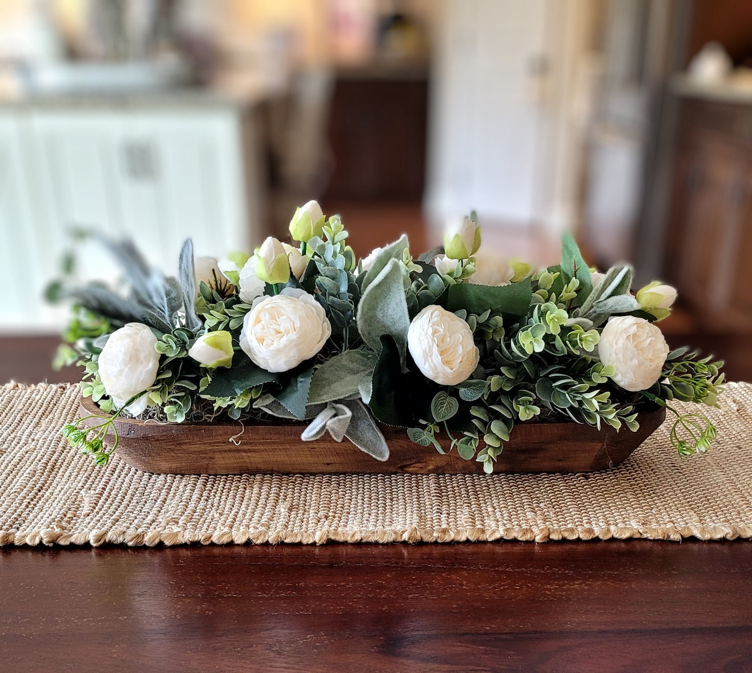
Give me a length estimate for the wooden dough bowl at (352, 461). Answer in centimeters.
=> 50.7 cm.
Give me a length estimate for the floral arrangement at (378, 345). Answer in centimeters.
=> 57.5 cm.
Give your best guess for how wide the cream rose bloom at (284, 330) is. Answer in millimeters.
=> 76 mm.
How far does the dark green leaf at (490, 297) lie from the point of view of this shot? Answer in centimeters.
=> 95.7 cm.
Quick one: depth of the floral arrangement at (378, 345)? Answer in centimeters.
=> 95.5 cm.
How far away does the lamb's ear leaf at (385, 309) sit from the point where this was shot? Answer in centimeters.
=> 94.0 cm.
